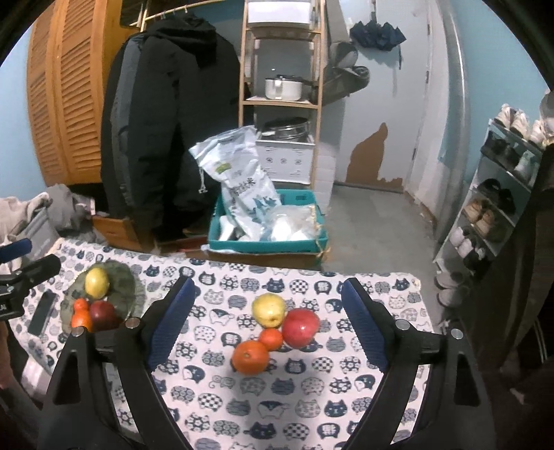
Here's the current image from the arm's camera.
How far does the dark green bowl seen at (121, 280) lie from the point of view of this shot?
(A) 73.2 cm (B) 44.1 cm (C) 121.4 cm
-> (B)
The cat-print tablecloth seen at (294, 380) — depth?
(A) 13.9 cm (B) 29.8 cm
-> (B)
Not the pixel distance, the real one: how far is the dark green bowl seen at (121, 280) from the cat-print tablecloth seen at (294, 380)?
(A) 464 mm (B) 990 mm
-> (A)
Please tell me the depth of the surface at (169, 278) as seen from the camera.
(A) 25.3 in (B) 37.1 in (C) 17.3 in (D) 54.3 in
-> (C)
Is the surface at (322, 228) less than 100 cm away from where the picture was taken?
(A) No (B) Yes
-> (B)
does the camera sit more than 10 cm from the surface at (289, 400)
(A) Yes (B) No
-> (A)
